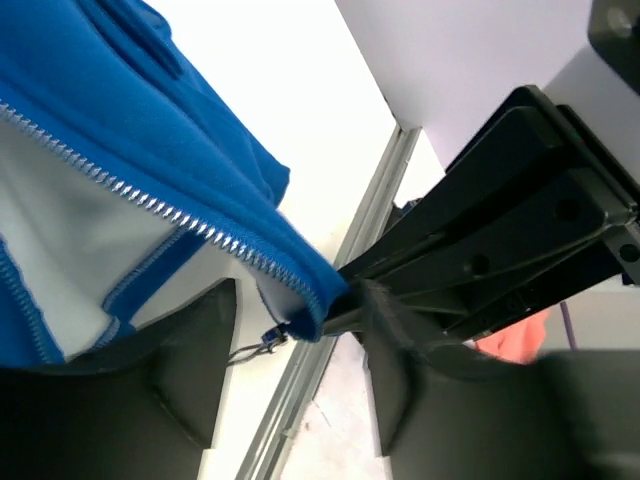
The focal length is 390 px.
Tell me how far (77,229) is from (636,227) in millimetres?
276

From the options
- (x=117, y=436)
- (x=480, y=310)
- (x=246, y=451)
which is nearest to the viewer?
(x=117, y=436)

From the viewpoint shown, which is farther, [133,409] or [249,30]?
[249,30]

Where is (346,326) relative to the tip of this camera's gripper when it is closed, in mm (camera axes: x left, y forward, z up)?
(-20, 21, -19)

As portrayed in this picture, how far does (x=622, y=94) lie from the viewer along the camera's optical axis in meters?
0.127

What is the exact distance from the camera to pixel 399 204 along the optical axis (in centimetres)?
56.7

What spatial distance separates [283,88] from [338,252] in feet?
0.610

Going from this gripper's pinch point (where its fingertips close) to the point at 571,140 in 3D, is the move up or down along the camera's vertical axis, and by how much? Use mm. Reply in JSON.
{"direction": "up", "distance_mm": 52}

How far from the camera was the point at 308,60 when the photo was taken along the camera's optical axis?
443 mm

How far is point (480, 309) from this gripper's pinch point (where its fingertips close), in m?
0.082

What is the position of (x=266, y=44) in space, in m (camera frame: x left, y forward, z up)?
(0.046, 0.392, 0.200)

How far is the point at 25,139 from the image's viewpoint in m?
0.224

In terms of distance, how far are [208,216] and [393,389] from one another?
0.066m

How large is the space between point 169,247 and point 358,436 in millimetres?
303

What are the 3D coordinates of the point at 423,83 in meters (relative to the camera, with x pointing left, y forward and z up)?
(-0.170, 0.599, 0.246)

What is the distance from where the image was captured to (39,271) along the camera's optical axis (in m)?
0.223

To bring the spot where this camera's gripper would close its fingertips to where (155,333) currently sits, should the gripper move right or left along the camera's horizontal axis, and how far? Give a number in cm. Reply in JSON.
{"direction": "left", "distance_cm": 3.1}

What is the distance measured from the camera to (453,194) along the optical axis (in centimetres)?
15.0

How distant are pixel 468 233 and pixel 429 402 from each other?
102 millimetres

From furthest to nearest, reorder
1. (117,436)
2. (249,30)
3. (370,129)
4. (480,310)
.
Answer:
(370,129) > (249,30) > (480,310) > (117,436)

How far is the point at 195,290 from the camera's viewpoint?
0.991 feet

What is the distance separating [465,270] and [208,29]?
311 millimetres

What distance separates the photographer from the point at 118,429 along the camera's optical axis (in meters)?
0.064

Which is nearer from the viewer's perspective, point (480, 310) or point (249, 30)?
point (480, 310)

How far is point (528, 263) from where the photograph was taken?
133mm

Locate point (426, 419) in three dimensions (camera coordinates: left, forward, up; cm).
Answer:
(-2.0, 6.7, -3.0)

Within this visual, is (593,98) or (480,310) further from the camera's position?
(480,310)
